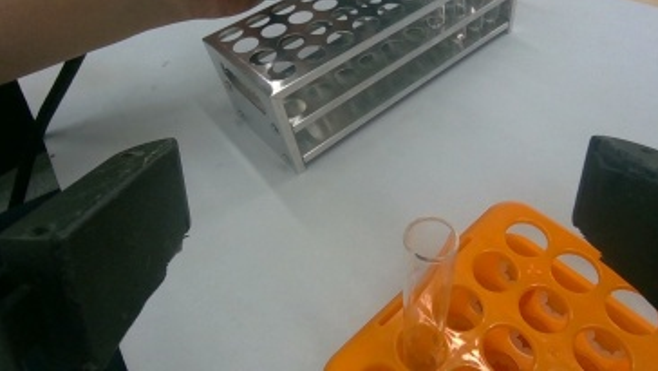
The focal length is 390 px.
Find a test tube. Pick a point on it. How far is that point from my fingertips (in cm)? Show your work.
Where the fingertips would meet: at (382, 183), depth: about 11.2 cm
Test tube: at (431, 239), depth: about 11.2 cm
Ahead = object depth - fingertip depth = 11.2 - 11.2 = 0.0 cm
Right of the fingertips: about 1.4 cm
Down from the fingertips: about 1.6 cm
Distance = sqrt(ahead^2 + right^2 + down^2) = sqrt(0.0^2 + 1.4^2 + 1.6^2) = 2.1 cm
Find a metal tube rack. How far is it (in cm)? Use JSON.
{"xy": [322, 58], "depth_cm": 24.8}
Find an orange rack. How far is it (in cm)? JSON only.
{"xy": [548, 313], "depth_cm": 15.2}
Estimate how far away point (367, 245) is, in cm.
23.6
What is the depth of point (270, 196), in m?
0.273
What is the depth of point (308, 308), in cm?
21.4
